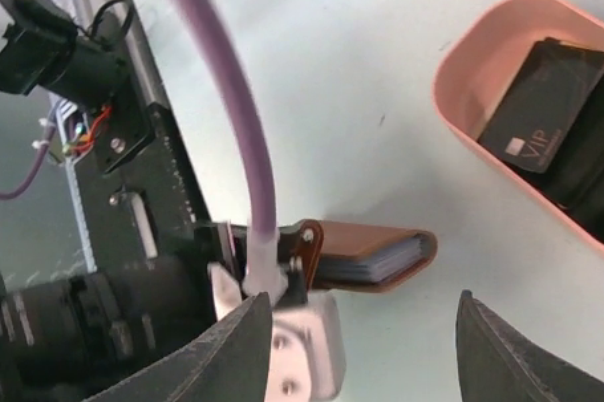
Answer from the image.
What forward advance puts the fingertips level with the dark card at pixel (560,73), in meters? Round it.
0.23 m.
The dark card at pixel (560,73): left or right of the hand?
Right.
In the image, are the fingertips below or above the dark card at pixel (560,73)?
Below.
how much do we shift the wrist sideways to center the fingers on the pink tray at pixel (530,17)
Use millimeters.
106 mm to the right.
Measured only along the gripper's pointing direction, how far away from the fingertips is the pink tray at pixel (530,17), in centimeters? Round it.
26 cm.
